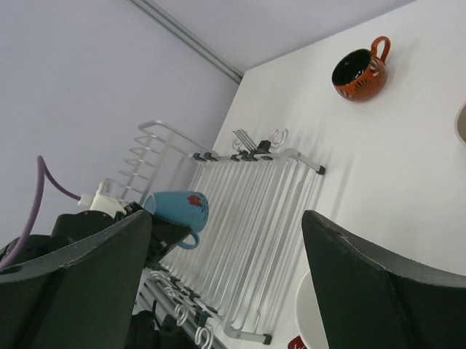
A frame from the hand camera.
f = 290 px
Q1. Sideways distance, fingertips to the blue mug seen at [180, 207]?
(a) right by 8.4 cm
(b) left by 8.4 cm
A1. b

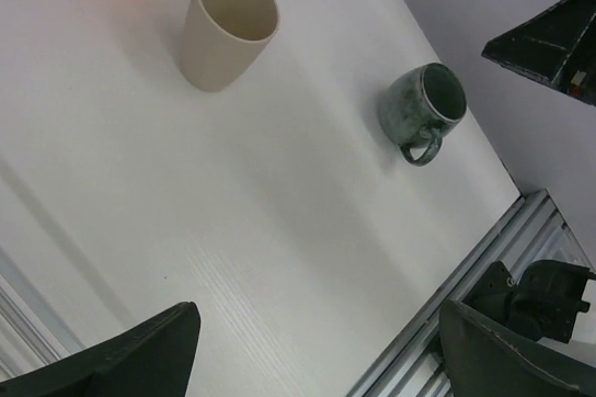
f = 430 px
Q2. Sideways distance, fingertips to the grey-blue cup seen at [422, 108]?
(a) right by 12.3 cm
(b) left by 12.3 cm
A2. a

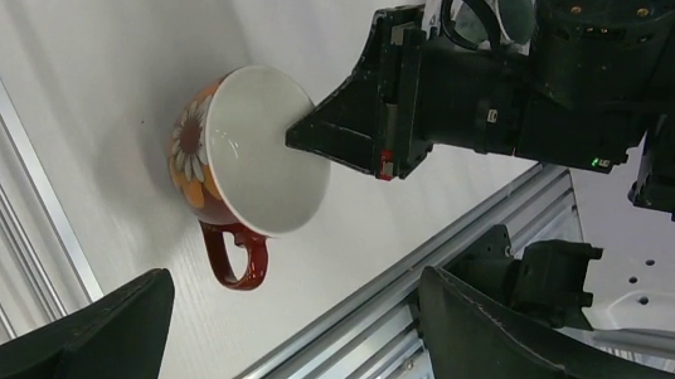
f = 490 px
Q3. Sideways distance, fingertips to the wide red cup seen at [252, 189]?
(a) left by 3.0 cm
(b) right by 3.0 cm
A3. a

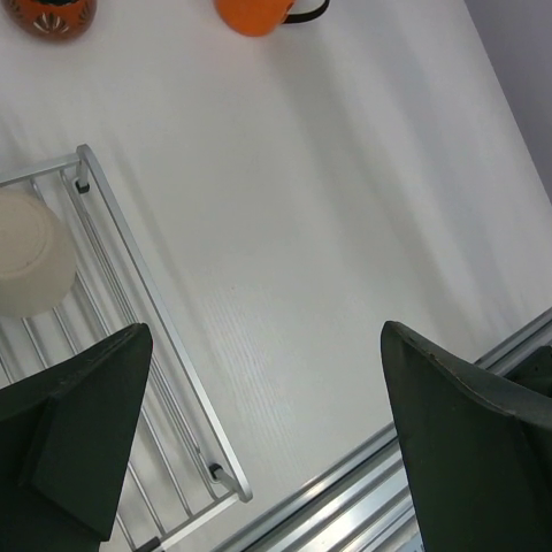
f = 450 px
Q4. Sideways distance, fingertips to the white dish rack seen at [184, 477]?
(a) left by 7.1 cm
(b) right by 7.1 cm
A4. a

